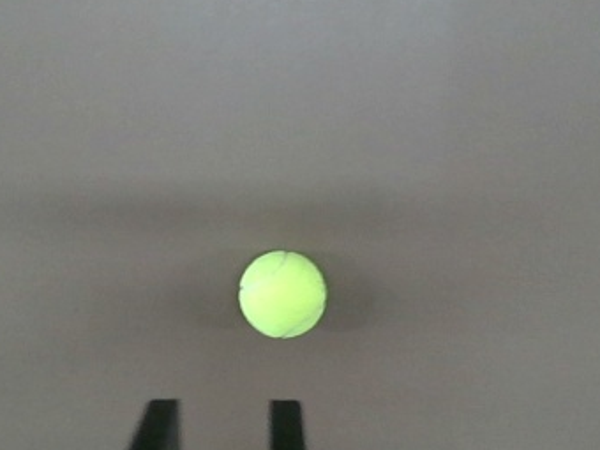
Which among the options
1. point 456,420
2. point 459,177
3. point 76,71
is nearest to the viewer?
point 76,71

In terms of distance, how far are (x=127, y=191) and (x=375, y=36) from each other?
0.220 m

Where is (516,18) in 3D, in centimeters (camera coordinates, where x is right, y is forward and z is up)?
(15.9, 50.2, 15.2)

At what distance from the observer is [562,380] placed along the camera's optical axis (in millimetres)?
575

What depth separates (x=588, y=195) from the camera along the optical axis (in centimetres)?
53.8

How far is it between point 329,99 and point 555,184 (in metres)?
0.187

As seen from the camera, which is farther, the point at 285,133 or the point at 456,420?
the point at 456,420

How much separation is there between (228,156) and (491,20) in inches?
8.64

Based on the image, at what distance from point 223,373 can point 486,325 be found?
21.4 centimetres

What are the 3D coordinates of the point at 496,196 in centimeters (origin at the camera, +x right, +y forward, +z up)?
(15.1, 53.5, 2.2)

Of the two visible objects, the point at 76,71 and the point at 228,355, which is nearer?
the point at 76,71

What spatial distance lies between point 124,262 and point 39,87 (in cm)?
14.8

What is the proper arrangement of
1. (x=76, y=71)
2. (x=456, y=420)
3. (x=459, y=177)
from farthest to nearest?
(x=456, y=420) > (x=459, y=177) > (x=76, y=71)

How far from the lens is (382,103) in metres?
0.513

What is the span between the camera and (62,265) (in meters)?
0.530

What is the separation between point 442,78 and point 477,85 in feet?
0.089

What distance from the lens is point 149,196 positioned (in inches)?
20.51

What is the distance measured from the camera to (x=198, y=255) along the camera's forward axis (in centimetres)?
53.4

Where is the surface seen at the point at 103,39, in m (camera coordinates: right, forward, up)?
(-0.145, 0.491, 0.137)

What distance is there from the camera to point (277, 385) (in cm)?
56.3

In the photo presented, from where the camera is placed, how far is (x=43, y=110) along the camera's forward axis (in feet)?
1.642

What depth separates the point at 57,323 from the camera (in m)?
0.541

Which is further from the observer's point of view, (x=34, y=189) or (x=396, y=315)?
(x=396, y=315)
